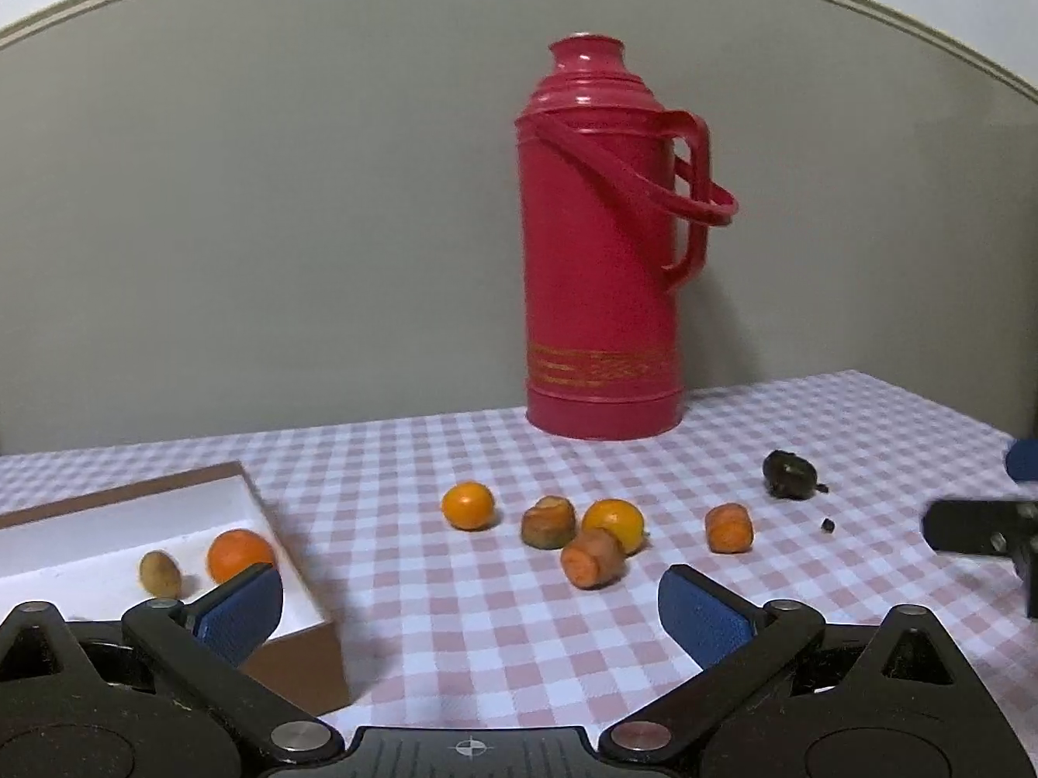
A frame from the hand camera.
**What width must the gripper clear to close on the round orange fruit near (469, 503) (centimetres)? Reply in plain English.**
Probably around 3.4 centimeters.

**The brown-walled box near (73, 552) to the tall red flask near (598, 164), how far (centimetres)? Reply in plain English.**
That's roughly 47.4 centimeters.

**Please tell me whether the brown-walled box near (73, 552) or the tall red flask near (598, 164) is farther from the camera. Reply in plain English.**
The tall red flask is deeper.

